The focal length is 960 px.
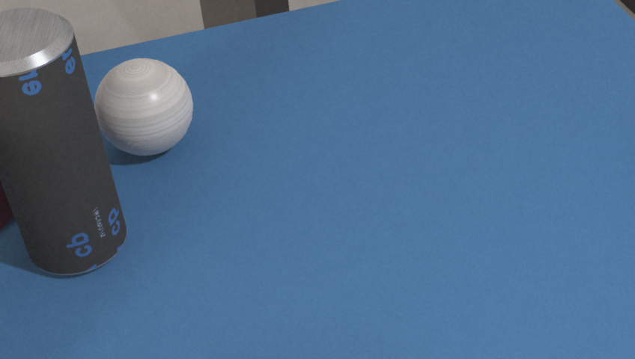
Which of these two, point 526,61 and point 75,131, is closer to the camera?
point 75,131

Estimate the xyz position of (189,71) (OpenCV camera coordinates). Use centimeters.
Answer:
(-8.5, -7.2, 63.8)

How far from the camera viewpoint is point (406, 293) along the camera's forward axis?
1.571 ft

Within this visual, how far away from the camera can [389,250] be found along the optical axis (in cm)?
50.2

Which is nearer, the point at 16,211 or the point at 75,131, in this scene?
the point at 75,131

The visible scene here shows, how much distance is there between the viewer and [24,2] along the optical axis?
2.459 m

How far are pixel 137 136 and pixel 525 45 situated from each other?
26.5cm

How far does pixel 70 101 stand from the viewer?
0.440m

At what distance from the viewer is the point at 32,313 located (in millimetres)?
485

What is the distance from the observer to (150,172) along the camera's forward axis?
0.562 meters

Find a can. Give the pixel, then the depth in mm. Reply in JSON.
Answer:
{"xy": [54, 147], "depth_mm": 445}

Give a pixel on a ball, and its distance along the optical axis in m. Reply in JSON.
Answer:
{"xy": [143, 106], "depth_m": 0.535}

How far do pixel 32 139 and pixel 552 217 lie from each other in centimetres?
26.8

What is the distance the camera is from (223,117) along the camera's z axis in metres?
0.597

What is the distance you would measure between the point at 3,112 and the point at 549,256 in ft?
0.901

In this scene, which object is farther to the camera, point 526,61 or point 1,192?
point 526,61

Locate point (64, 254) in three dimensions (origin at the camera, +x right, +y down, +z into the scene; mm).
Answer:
(-128, 38, 488)

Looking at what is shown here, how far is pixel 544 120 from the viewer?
22.67 inches

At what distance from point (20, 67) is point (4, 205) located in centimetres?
13.3
